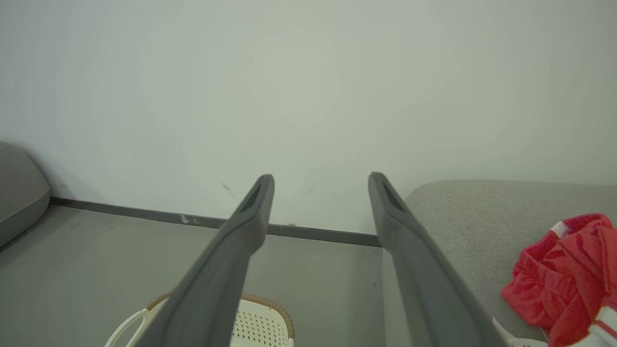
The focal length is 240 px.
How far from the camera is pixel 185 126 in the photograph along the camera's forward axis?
1.693 feet

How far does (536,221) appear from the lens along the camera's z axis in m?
0.30

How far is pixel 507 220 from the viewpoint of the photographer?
319 mm

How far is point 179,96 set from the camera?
1.596 ft

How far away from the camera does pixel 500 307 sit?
0.22 m

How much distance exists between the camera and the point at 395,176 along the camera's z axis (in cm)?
48.9

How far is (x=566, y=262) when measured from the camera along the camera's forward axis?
18.4 cm
